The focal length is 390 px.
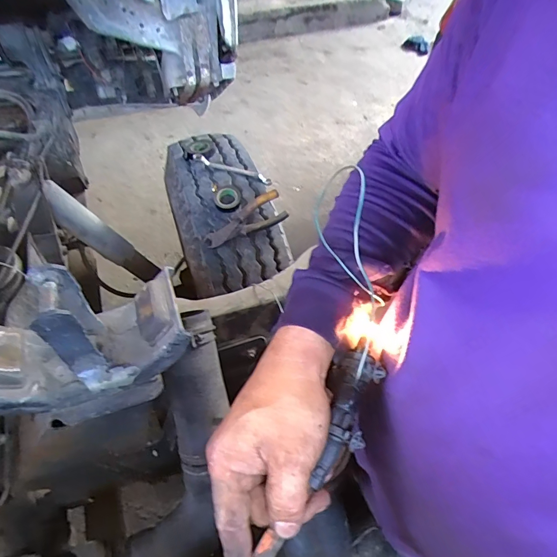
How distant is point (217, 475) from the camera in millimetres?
266

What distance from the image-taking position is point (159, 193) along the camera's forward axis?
1.594 m

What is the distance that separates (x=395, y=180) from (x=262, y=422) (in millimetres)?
245

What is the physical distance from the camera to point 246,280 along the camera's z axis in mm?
721

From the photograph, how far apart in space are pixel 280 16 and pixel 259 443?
102.99 inches

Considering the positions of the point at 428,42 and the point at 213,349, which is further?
the point at 428,42

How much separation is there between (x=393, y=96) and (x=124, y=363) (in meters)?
2.356

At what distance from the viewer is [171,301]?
417 millimetres

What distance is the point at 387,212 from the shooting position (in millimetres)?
362

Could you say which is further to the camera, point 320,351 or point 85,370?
point 85,370

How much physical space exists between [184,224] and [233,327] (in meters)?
0.274

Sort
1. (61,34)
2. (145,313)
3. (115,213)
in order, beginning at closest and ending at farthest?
1. (145,313)
2. (61,34)
3. (115,213)

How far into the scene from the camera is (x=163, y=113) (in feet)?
5.376

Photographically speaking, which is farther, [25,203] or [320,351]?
[25,203]

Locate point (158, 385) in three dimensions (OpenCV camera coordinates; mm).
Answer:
(-137, 122, 449)

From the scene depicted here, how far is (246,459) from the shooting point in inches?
10.29

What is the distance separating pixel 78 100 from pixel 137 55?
0.787ft

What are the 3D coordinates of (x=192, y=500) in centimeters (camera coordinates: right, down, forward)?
(-11.5, 29.6, 52.4)

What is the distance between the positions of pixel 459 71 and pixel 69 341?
389 millimetres

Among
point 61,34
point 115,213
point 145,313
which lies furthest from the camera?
point 115,213

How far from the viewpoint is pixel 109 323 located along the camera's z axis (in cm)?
45.4

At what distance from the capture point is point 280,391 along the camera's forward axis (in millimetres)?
270

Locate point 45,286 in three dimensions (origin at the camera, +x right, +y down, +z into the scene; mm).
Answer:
(-212, 7, 359)
